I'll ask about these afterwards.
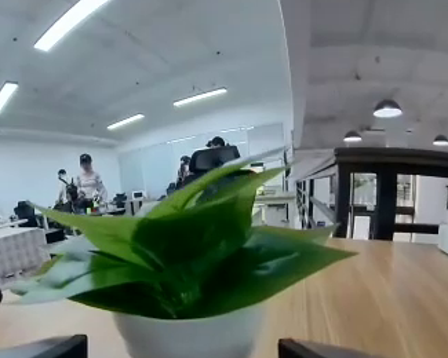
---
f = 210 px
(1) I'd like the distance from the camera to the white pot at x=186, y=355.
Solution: Estimated at 0.07m.
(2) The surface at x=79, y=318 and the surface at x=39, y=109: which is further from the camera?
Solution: That's the surface at x=39, y=109.
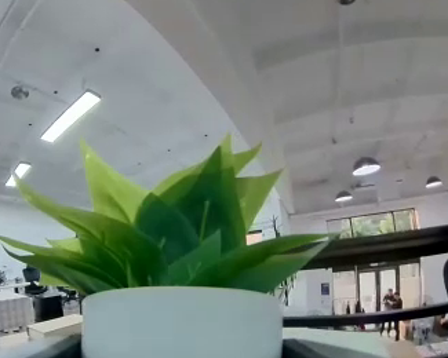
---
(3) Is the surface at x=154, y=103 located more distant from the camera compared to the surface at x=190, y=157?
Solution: nope
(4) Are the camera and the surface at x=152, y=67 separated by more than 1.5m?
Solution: yep
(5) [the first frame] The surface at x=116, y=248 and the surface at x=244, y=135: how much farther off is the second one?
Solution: I'd say 5.38m.
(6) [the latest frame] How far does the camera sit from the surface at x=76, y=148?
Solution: Roughly 4.12m from the viewpoint.
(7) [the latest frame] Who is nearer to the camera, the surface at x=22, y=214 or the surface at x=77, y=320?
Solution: That's the surface at x=77, y=320.
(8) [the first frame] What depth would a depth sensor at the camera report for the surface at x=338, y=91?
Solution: The surface at x=338, y=91 sits about 5.18m away.
